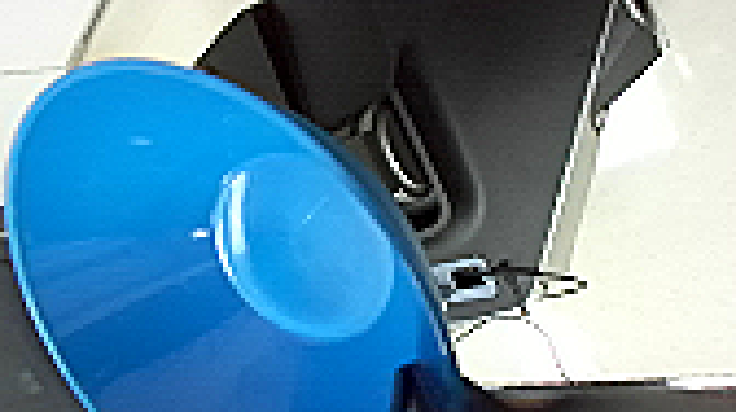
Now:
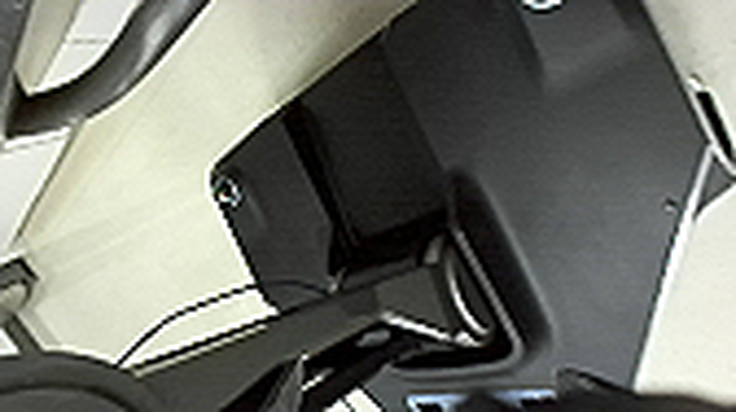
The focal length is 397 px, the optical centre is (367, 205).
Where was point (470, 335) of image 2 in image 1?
[405, 190]
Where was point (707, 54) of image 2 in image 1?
out of view
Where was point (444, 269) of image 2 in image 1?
[379, 126]
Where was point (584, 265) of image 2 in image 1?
[511, 126]
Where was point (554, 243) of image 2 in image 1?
[484, 106]
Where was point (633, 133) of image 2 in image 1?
out of view
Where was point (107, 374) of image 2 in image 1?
moved
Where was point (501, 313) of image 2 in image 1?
[432, 175]
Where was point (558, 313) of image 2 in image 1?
[486, 177]
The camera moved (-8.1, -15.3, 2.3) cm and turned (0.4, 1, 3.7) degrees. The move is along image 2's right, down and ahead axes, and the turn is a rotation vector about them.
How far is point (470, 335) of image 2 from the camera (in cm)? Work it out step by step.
In image 1: (405, 190)
Lens distortion: small
With the camera's turn undone = (405, 190) rotated by (-0.4, -1, -3.7) degrees = (397, 191)
Disparity in y = 191 − 335 = -144 px
Pixels from centre = 191 − 205 = -14 px
Depth = (focal length × move down − pixels from centre × move ahead) ÷ disparity = (397 × (-15.3) − (-14) × 2.3) ÷ (-144) = (-6074.1 − (-32.2)) ÷ (-144) = -6041.9 ÷ (-144) = 42.0 cm
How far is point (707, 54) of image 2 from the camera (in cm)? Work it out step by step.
In image 1: out of view, so can't triangulate
Estimated depth ≈ 49.1 cm
